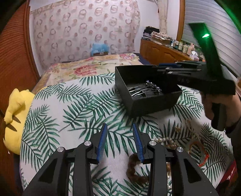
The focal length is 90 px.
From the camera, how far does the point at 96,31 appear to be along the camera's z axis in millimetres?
1430

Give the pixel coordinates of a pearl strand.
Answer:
(170,140)

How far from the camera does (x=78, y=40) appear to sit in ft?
4.672

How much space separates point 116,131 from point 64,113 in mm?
126

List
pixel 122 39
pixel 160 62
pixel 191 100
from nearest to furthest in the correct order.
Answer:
pixel 191 100
pixel 160 62
pixel 122 39

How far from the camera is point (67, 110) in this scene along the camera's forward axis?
0.640 feet

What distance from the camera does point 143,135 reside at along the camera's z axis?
9.4cm

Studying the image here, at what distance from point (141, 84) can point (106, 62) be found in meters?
0.977

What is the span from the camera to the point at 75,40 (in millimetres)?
1398

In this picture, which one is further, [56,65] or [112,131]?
[56,65]

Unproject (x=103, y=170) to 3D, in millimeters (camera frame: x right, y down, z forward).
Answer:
(-26, 108, 118)

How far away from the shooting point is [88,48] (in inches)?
64.16

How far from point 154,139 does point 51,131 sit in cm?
21.2

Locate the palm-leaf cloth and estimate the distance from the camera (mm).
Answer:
[75, 105], 207 mm

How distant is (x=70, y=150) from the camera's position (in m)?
0.065

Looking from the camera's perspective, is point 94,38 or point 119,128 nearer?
point 119,128

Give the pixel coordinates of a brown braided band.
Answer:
(132, 169)

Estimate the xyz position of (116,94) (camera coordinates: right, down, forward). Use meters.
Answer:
(-0.009, -0.022, 0.240)

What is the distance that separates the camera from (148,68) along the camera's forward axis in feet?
0.831

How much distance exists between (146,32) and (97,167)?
91.79 inches
